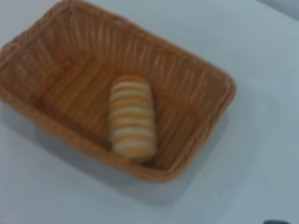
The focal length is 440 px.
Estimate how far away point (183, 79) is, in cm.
64.7
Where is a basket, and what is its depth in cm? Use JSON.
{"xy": [144, 172], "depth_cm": 54.2}
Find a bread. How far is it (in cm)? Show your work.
Location: (133, 117)
Edges: (109, 120), (154, 118)
Size in the image = √((154 − 109)² + (120 − 118)²) = 45 px
Real size ≈ 6.4 cm
Distance = focal length × real size ÷ size in the image = 440 × 6.4 ÷ 45 = 62.6 cm
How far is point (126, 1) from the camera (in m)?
0.768
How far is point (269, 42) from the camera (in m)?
0.758
